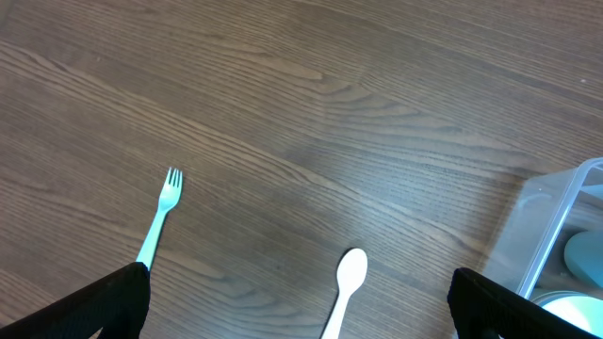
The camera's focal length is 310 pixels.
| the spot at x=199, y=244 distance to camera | 39 centimetres. |
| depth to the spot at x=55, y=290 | 40 centimetres. |
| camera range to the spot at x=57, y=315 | 6 centimetres. |
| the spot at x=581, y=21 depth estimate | 38 centimetres. |
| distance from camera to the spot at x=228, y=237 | 38 centimetres. |
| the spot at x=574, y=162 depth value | 36 centimetres. |
